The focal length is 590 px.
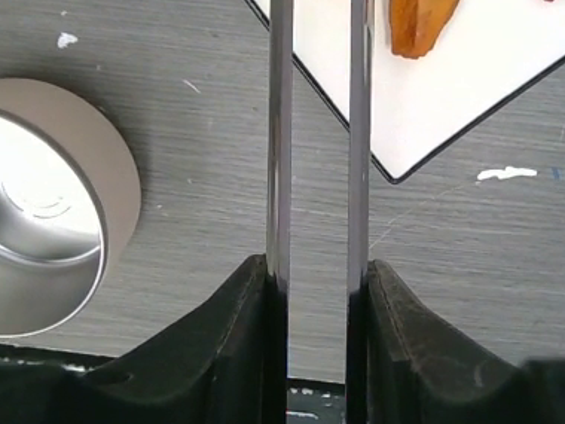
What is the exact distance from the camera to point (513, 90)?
267 millimetres

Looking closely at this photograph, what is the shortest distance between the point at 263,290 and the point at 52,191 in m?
0.233

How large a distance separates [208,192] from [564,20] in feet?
0.645

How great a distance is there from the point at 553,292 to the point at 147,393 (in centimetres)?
31.6

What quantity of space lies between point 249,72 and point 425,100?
8.9cm

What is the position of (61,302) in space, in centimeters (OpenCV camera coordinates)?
(-10.8, 4.4, 29.6)

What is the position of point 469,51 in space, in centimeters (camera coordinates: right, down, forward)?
(8.7, -7.5, 26.5)

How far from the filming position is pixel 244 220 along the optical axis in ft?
1.071

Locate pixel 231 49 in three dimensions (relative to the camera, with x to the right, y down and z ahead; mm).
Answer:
(-25, -80, 289)

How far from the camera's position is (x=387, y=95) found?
27.3 centimetres

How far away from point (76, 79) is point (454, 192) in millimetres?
205

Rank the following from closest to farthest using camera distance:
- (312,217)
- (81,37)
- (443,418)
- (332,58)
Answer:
(443,418)
(332,58)
(81,37)
(312,217)

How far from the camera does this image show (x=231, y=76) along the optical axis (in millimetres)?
295

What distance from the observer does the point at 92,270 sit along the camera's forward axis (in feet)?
1.025

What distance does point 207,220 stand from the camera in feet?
1.077

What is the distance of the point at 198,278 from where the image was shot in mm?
344

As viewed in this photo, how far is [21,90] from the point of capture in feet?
0.903

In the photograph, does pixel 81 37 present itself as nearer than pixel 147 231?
Yes

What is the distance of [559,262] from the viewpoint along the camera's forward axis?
321 mm

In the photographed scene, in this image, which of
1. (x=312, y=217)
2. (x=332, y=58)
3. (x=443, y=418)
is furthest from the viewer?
(x=312, y=217)

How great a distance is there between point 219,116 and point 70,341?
17.4 cm

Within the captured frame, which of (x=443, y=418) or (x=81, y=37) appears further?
(x=81, y=37)

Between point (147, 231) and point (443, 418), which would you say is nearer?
point (443, 418)
